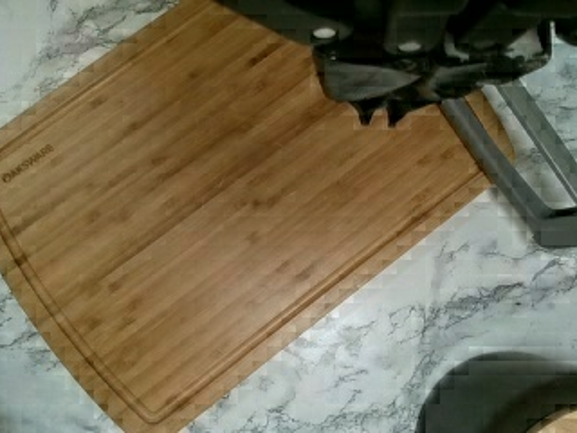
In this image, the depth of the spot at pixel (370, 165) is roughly 47.8 centimeters.
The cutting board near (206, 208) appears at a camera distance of 47.4 centimeters.
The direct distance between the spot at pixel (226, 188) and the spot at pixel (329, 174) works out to 8.9 centimeters.
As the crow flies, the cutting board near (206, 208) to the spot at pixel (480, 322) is 25.3 centimeters.
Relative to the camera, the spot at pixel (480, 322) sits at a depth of 47.9 centimeters.
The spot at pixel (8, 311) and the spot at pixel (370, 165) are 32.9 centimeters apart.
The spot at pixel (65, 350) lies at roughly 46.0 centimeters from the camera.
